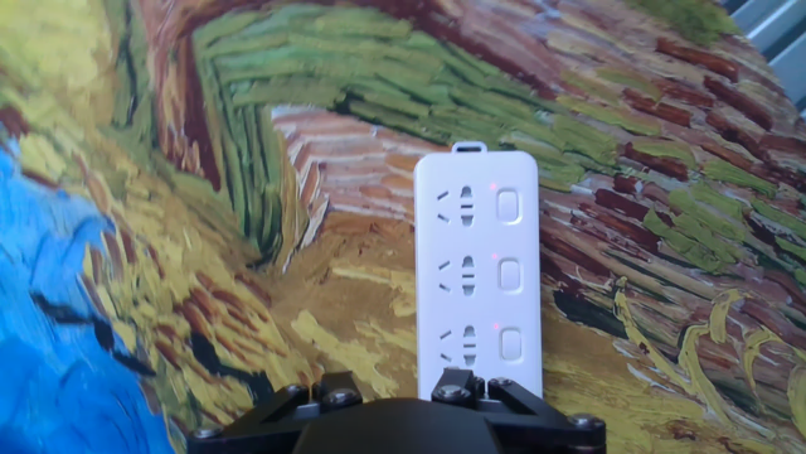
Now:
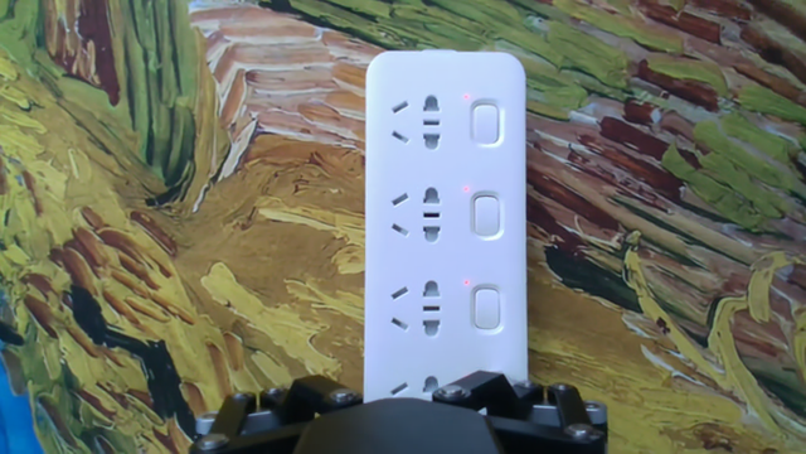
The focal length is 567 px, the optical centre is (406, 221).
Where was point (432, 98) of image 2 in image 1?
[467, 188]
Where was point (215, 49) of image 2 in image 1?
[294, 146]
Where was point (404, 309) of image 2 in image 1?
[449, 347]
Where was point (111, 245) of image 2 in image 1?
[220, 299]
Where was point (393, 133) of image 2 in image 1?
[438, 215]
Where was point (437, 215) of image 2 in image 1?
[473, 276]
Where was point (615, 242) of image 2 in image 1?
[607, 286]
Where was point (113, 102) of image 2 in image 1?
[216, 190]
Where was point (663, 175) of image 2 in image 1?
[644, 233]
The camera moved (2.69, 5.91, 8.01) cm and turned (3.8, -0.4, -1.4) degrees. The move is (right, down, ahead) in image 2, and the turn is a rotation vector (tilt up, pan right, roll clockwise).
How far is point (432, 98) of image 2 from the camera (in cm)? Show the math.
In image 1: (467, 188)
Lens distortion: small
Corrected for the turn = (467, 188) rotated by (-3.8, 0.4, 1.4) degrees = (471, 227)
Disparity in y = 227 - 98 = 129 px
Pixels from centre = 227 - 221 = 6 px
Depth = (focal length · move down - pixels from centre · move ahead) / disparity = (567 · 5.91 - 6 · 8.01) / 129 = (3350.97 - 48.06) / 129 = 3302.91 / 129 = 25.6 cm
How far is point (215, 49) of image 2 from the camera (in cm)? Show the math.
In image 1: (294, 146)
Lens distortion: small
Corrected for the turn = (294, 146) rotated by (-3.8, 0.4, 1.4) degrees = (300, 181)
Disparity in y = 181 - 49 = 132 px
Pixels from centre = 181 - 221 = -40 px
Depth = (focal length · move down - pixels from centre · move ahead) / disparity = (567 · 5.91 - (-40) · 8.01) / 132 = (3350.97 - (-320.4)) / 132 = 3671.37 / 132 = 27.8 cm
